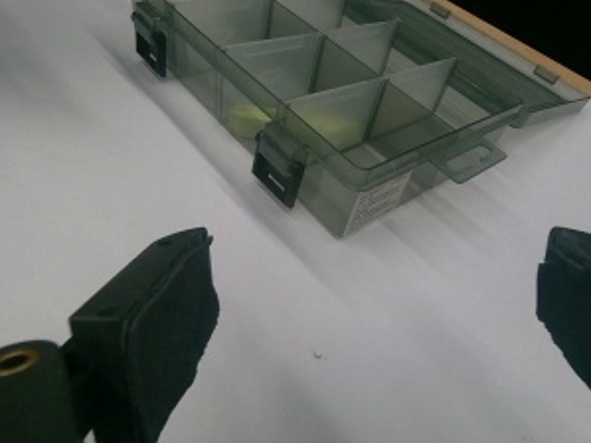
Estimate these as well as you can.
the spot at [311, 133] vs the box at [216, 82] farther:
the box at [216, 82]
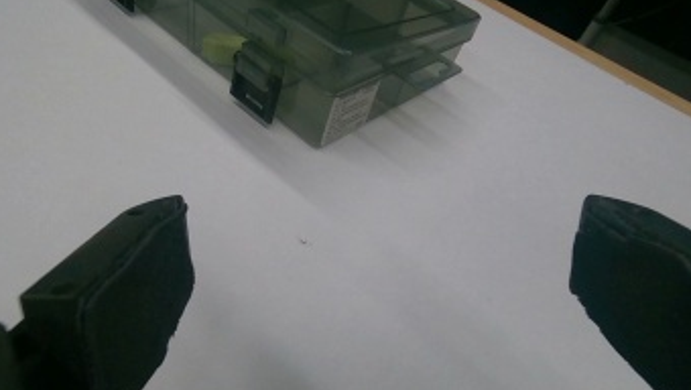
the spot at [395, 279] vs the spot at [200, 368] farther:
the spot at [395, 279]
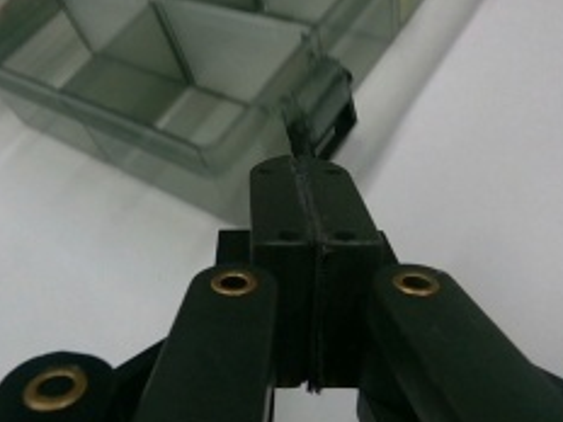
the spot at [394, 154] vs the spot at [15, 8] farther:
the spot at [15, 8]
